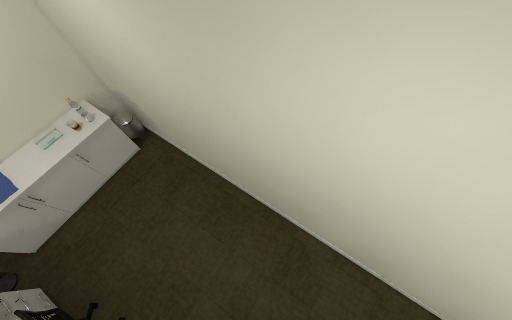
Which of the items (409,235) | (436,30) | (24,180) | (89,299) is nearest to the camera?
(436,30)

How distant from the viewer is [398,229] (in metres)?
1.244

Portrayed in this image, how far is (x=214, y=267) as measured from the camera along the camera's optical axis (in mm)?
2318

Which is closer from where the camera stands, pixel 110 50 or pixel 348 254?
pixel 110 50

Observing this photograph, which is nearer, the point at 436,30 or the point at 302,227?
the point at 436,30

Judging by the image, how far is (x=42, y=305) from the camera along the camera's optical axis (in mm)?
2041

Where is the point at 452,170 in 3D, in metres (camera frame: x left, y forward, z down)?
(-0.665, 0.724, 0.036)

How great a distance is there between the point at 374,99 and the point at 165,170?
8.770 ft

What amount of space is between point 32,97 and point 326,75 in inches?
107.39

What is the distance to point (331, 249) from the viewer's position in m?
2.386

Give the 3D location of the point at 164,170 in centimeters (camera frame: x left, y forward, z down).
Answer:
(120.6, 282.1, 13.8)

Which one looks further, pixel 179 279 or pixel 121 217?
pixel 121 217

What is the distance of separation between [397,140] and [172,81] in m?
1.341

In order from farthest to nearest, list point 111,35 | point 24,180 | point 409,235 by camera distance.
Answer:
point 24,180
point 111,35
point 409,235

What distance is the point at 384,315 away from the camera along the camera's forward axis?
83.46 inches

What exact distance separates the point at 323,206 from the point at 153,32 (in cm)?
154.4

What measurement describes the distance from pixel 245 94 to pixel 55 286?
2896mm

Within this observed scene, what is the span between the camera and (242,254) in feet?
7.783

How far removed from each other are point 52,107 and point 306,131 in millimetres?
2667

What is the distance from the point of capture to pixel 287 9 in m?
0.620

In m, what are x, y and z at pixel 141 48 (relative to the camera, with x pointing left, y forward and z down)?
(0.708, 1.324, -0.690)

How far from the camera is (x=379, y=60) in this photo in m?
0.585

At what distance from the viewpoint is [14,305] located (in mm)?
1851
